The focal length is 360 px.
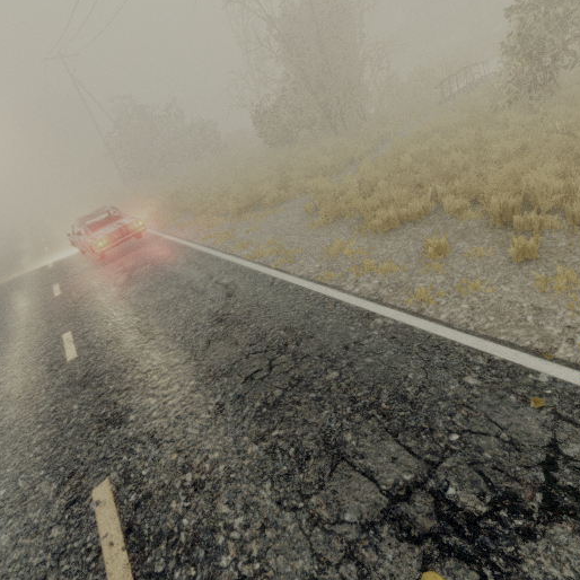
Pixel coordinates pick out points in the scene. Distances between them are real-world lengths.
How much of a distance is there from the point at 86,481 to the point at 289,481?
7.65ft

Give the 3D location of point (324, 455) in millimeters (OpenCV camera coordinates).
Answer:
(305, 1423, 3184)

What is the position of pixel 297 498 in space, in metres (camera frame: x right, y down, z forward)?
(0.07, 1.65, 2.95)

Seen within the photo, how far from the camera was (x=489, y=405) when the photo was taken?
3.04 m

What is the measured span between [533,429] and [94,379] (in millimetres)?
5704

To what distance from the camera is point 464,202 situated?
254 inches

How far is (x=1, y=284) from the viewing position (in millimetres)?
15317

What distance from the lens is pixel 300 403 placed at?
12.5ft

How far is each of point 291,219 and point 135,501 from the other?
24.9ft

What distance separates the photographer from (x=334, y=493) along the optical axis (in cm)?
287

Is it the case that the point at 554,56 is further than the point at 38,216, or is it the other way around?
the point at 38,216

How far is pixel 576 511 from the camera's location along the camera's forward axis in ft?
7.33

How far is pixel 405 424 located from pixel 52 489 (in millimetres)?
3775

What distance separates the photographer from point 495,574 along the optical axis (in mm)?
2128

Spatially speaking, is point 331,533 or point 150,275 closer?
point 331,533

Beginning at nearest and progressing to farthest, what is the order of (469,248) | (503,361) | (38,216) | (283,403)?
(503,361) → (283,403) → (469,248) → (38,216)

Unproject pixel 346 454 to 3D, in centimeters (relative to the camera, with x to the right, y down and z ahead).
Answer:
(49, 139, 312)

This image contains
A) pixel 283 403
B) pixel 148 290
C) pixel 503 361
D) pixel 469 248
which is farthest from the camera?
pixel 148 290

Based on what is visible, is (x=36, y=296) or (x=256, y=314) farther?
(x=36, y=296)

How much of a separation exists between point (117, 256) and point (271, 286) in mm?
7999

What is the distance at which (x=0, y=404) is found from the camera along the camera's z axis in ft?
20.4

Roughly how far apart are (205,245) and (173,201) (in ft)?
28.6

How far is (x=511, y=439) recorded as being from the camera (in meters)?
2.74
